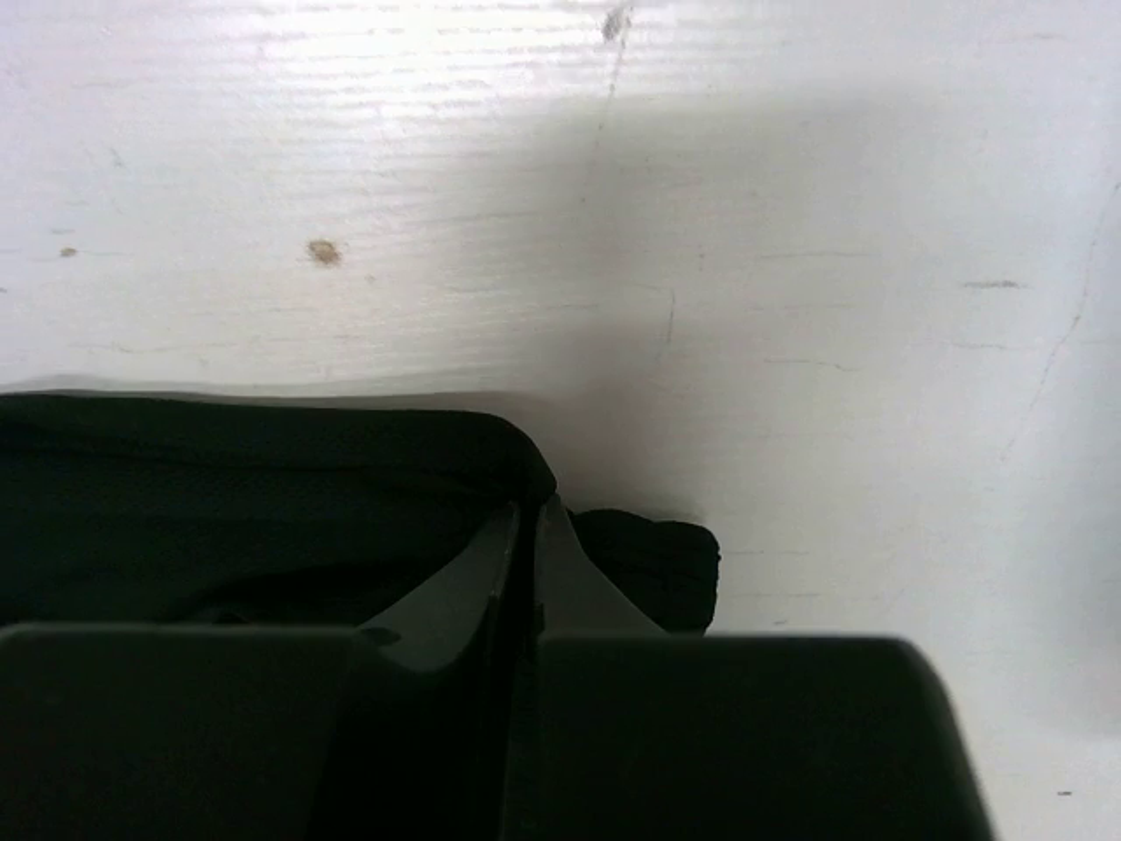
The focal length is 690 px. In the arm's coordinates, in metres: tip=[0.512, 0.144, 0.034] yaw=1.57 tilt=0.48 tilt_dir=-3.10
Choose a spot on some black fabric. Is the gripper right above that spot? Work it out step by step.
Black fabric: at (230, 493)
Spot straight below the gripper: (535, 483)
Error right in the picture ≈ -0.072 m
Error up in the picture ≈ -0.003 m
Picture right, in the arm's axes = (cos(yaw), sin(yaw)) = (cos(1.57), sin(1.57)) = (0.001, 1.000)
Picture up, in the arm's axes = (-sin(yaw), cos(yaw)) = (-1.000, 0.001)
Move = error right × picture right + error up × picture up = -0.072 × (0.001, 1.000) + (-0.003) × (-1.000, 0.001) = (0.003, -0.072) m
New position = tip + move = (0.512, 0.144) + (0.003, -0.072) = (0.515, 0.072) m
Length of the move = √(0.003² + (-0.072)²) = 0.072 m
Lined up (within 0.02 m)? 0.072 ≥ 0.02, so no
